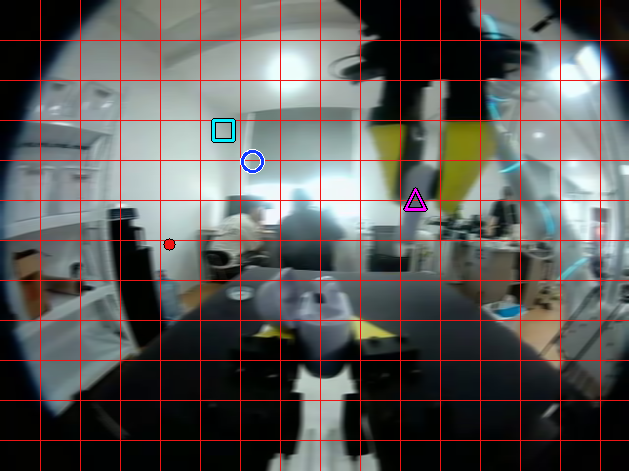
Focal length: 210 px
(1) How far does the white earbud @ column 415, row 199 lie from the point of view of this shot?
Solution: 0.07 m
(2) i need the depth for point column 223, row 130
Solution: 2.41 m
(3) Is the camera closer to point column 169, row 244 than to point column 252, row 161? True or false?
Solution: true
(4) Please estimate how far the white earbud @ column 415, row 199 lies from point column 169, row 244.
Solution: 2.32 m
